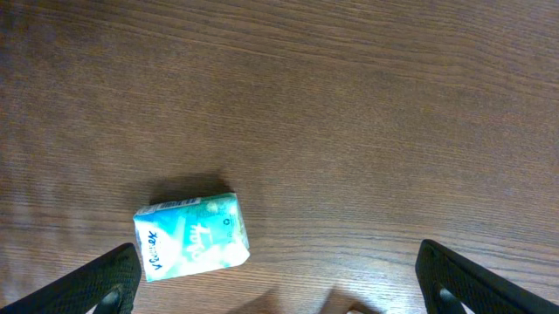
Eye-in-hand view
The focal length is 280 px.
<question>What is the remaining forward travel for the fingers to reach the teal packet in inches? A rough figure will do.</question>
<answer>3 inches</answer>
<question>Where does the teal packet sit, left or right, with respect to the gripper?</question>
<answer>left</answer>
